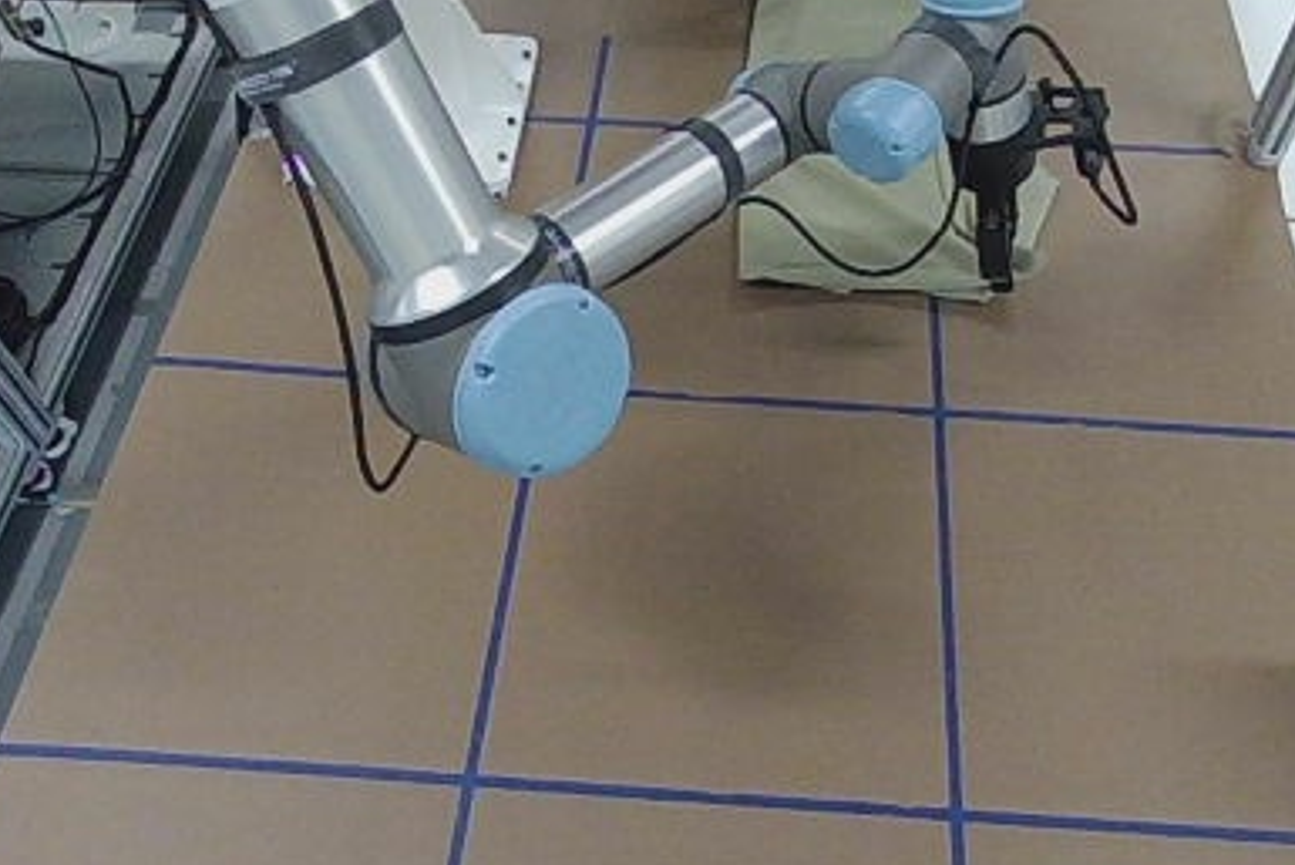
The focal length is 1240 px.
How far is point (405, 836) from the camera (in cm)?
99.5
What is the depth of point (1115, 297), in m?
1.317
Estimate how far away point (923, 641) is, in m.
1.091
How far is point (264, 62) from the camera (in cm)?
64.2
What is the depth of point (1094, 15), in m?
1.595
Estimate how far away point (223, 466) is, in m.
1.192
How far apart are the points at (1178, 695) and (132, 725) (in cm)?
88.9
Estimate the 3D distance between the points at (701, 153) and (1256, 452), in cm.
63.4
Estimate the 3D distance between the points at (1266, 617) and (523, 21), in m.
1.111
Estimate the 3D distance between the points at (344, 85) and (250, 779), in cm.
62.2
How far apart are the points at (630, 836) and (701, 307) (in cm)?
55.4
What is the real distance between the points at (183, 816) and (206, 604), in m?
0.192
